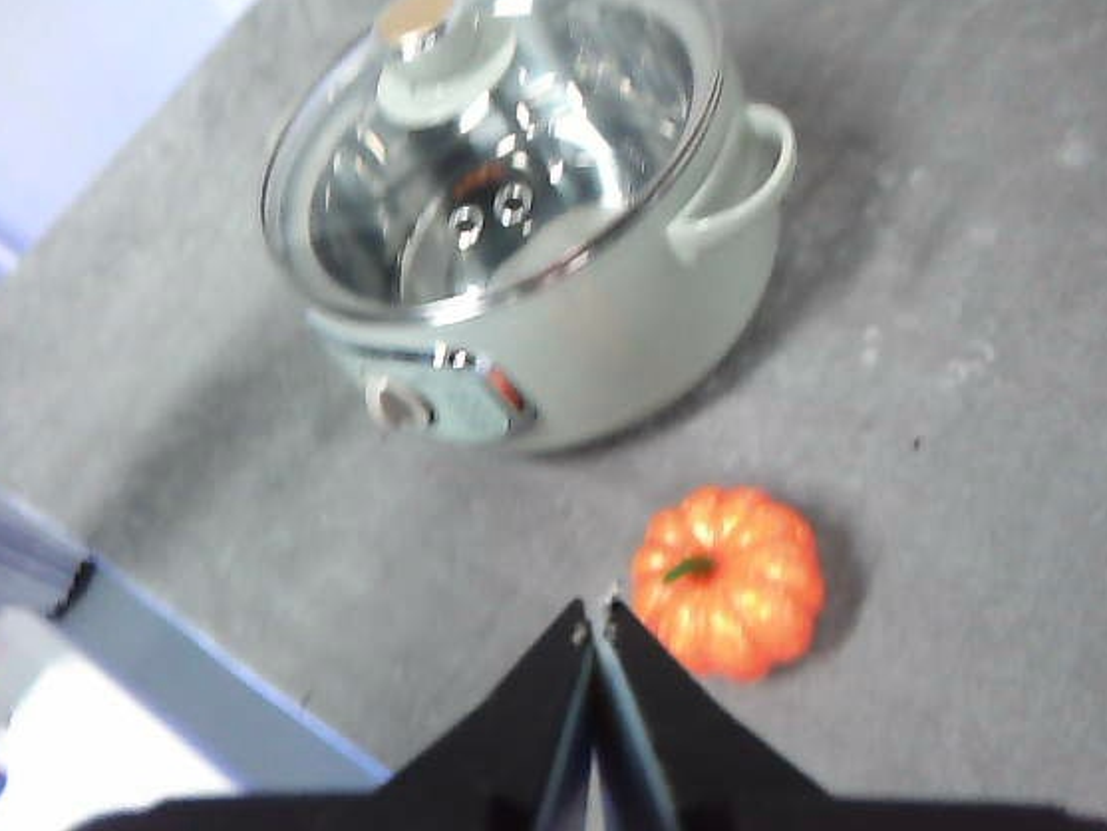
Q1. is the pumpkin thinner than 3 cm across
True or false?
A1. false

